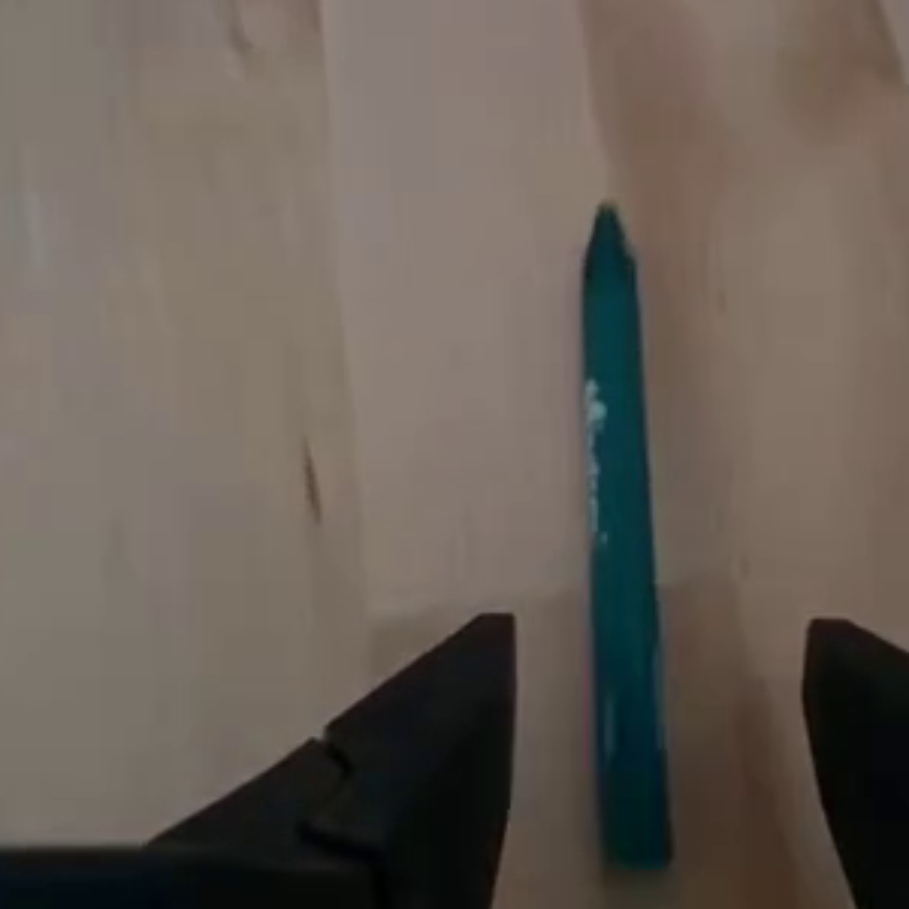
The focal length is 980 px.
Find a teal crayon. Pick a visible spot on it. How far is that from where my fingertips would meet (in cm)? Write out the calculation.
Where the fingertips would meet: pixel (679, 676), depth ≈ 11.0 cm
Teal crayon: pixel (620, 526), depth ≈ 12.9 cm
Ahead = object depth − fingertip depth = 12.9 − 11.0 = 1.9 cm
Right of the fingertips ≈ -0.6 cm
Down from the fingertips ≈ -1.6 cm
Total distance = √(ahead² + right² + down²) = √(1.9² + (-0.6)² + (-1.6)²) = 2.6 cm
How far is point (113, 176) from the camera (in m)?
0.15
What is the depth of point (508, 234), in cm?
15.0
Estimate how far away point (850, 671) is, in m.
0.09
